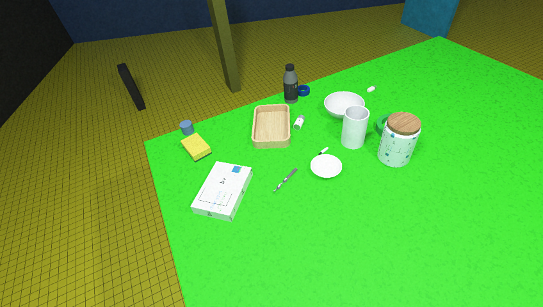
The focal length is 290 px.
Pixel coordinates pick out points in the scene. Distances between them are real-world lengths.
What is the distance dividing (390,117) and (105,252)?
158.6 cm

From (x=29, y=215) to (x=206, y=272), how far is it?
1771mm

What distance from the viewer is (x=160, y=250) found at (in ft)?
5.061

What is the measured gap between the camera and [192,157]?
2.858 ft

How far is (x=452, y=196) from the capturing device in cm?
72.4

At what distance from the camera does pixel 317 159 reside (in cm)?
82.8

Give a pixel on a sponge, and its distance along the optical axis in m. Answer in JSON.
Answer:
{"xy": [196, 147], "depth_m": 0.886}

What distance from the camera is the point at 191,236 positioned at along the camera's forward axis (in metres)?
0.707

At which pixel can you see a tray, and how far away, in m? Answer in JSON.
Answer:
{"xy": [271, 126], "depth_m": 0.963}

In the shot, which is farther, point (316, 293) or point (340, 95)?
point (340, 95)

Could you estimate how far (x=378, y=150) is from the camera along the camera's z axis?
827mm

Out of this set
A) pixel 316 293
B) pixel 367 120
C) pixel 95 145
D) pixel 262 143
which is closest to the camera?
pixel 316 293

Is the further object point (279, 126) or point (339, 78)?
point (339, 78)

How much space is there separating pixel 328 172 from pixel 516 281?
0.452m

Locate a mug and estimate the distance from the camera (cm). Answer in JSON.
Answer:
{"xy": [354, 126], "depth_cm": 80.3}

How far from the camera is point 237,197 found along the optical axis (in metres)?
0.740

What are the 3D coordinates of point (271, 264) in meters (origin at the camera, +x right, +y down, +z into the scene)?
(0.001, 0.248, 0.643)

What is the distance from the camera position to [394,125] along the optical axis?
0.725m

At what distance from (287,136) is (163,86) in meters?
2.146

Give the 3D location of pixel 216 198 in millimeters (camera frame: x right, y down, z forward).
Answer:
(-141, 116, 742)
